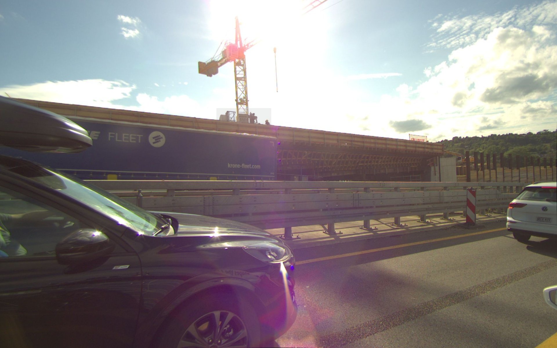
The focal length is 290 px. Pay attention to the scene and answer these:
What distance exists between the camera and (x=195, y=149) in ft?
51.8

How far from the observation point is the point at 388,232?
754 cm

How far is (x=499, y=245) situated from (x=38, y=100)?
2252cm

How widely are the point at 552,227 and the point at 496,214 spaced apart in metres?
1.01

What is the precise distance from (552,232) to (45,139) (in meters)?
17.3

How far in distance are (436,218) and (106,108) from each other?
19631 mm

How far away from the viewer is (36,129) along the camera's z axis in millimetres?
12298

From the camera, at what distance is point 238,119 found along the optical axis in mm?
23363

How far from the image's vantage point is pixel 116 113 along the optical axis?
18847 millimetres

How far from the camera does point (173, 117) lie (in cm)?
2068

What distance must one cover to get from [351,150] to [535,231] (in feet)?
86.0

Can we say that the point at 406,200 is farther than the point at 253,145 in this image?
No

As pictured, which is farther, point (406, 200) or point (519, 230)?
point (406, 200)

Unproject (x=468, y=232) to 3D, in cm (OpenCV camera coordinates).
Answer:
(534, 153, 812)

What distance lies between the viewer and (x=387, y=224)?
27.6 feet

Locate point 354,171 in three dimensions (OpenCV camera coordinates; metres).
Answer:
(8.84, -0.55, 34.02)

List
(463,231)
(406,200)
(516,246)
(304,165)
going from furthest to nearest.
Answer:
(304,165) → (406,200) → (463,231) → (516,246)

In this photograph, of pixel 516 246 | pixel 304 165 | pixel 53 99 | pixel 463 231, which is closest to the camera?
pixel 516 246

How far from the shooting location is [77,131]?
1304 centimetres

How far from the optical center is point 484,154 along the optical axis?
4526cm

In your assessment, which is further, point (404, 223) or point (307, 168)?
point (307, 168)

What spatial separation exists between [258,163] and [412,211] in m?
10.6

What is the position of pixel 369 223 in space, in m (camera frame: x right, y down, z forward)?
(2.66, 1.37, 8.53)
